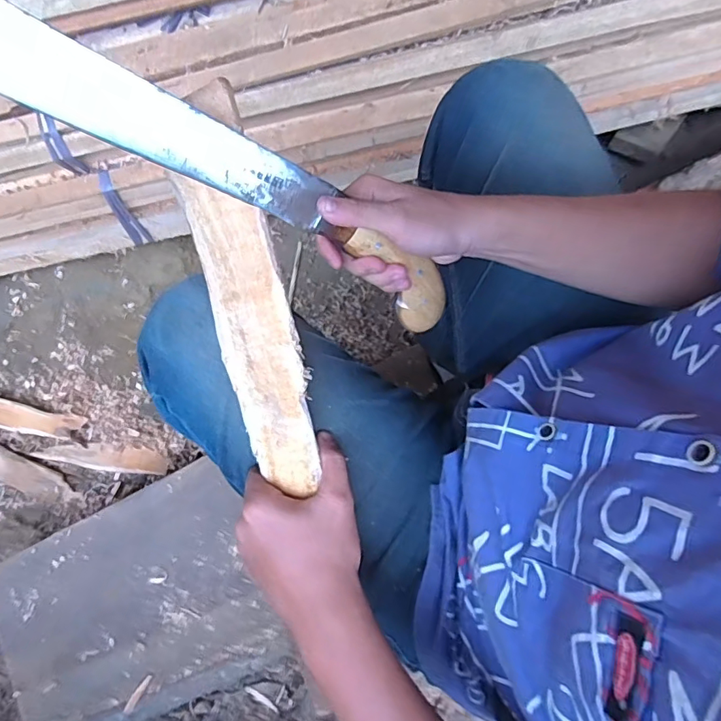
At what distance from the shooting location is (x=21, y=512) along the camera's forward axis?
890 mm

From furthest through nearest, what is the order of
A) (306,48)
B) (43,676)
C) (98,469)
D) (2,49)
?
(98,469) > (43,676) > (306,48) > (2,49)

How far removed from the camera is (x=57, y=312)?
35.69 inches

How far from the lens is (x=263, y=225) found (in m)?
0.327

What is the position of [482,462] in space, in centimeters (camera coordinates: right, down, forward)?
(7.7, 6.7, 36.0)

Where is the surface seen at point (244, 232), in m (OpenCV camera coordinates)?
(-0.083, -0.090, 0.326)

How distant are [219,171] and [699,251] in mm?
333

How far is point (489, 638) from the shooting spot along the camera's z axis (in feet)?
1.260

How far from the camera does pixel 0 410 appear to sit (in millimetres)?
898

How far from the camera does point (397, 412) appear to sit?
434 mm

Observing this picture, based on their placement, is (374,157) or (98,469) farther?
(98,469)

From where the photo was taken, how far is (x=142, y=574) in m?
0.754

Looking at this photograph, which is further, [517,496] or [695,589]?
[517,496]

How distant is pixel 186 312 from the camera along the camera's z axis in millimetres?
357

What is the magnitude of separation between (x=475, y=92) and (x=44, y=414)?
944 millimetres

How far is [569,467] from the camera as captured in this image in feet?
1.052

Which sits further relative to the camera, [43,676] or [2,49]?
[43,676]

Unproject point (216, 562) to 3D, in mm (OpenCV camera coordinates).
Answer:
(-234, 313, 769)

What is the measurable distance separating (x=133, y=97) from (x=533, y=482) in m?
0.336

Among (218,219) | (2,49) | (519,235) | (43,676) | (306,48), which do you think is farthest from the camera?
(43,676)

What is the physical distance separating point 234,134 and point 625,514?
296mm

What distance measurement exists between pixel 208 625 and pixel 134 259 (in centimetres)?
65.0

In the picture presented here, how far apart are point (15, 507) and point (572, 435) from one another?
1022 mm
